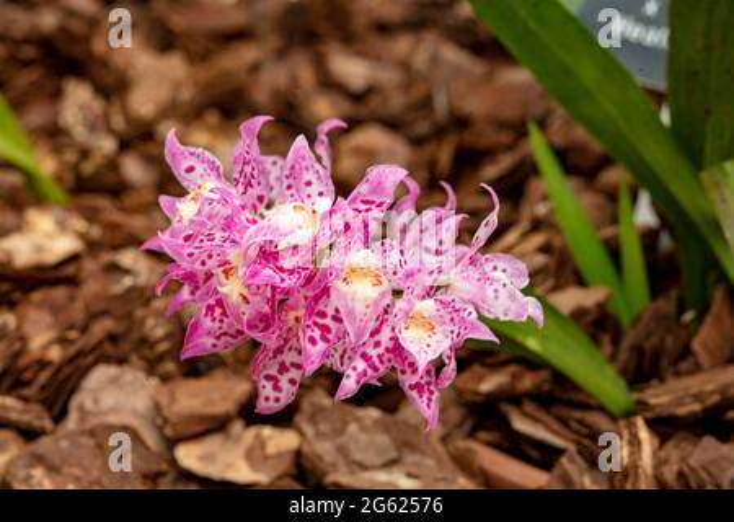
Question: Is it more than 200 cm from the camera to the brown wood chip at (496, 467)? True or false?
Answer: false

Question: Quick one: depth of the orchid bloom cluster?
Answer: about 49 cm

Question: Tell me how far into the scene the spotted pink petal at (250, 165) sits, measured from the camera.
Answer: about 51 cm

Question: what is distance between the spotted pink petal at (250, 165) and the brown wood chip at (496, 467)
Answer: about 17 cm

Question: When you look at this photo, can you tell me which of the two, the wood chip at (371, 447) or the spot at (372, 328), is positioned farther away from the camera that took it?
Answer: the wood chip at (371, 447)

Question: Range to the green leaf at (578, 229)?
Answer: about 67 cm

